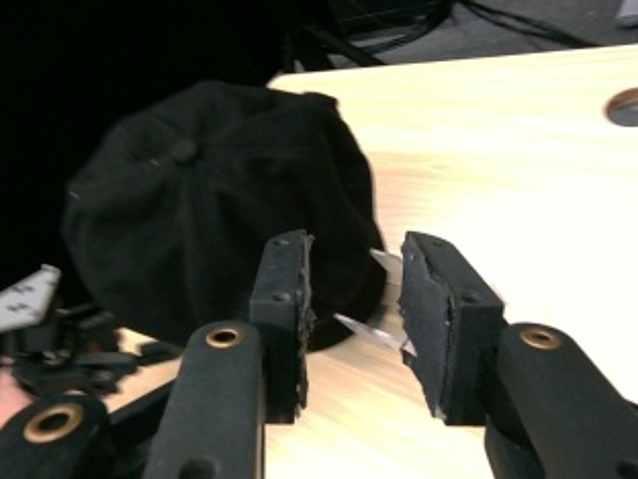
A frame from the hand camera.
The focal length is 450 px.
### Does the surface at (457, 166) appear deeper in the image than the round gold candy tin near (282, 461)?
Not visible.

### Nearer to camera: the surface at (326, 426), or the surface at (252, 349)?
surface at (252, 349)

